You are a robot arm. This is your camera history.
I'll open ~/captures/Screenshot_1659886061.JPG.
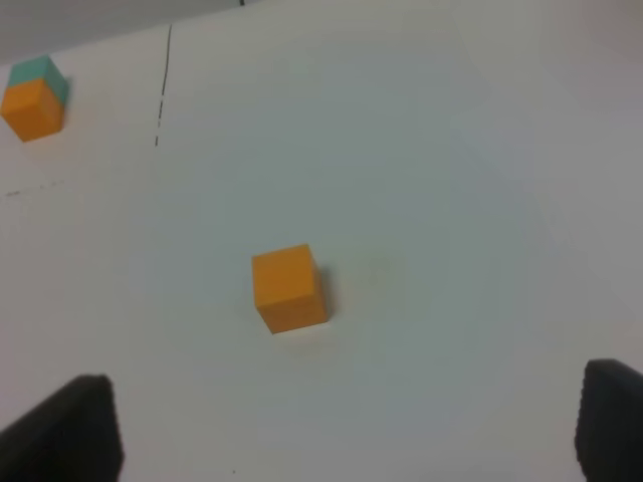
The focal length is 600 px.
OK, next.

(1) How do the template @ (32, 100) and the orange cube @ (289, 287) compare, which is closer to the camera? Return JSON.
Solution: {"answer": "orange cube"}
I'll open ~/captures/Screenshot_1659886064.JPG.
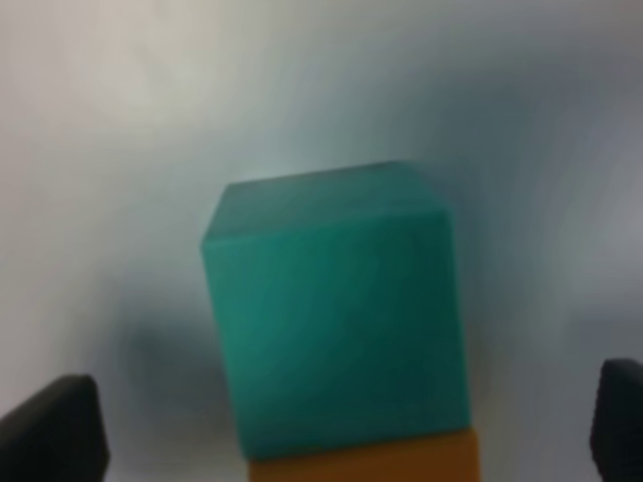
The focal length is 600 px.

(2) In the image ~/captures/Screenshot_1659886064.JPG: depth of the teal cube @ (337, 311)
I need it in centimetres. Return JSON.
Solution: {"answer_cm": 10.5}
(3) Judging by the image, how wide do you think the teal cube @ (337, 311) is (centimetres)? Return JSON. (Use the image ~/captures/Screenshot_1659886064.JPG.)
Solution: {"answer_cm": 4.1}
